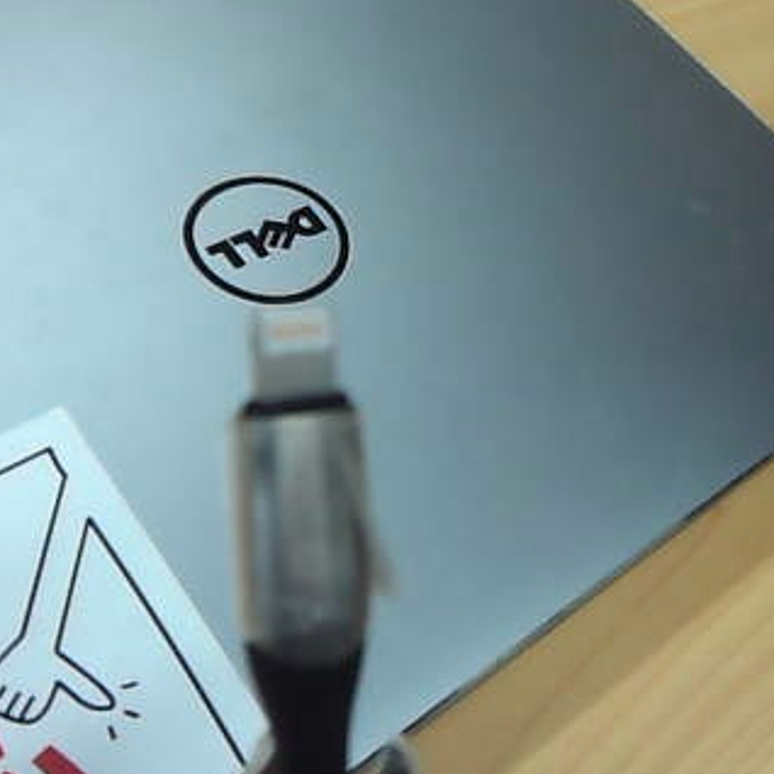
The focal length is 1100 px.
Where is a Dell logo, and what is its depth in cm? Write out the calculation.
Location: (264, 234)
Opposite edges: (183, 239), (346, 239)
Size in the image = 346 - 183 = 163 px
Actual size ~ 4.0 cm
Depth = focal length * actual size / size in the image = 1100 * 4.0 / 163 = 27.0 cm
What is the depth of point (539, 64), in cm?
33.3
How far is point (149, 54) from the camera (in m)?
0.297
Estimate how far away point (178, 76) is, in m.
0.295
